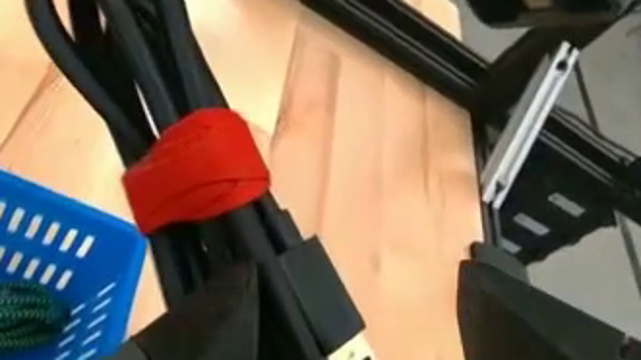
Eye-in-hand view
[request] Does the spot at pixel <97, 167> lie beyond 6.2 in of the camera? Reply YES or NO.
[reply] YES
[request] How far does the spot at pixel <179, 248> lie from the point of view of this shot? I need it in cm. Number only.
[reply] 13
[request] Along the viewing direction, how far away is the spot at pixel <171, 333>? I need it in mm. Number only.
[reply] 76
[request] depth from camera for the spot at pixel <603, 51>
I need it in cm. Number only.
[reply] 391
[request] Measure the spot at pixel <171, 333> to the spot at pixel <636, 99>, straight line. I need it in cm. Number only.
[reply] 415
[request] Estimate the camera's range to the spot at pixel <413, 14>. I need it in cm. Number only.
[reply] 61
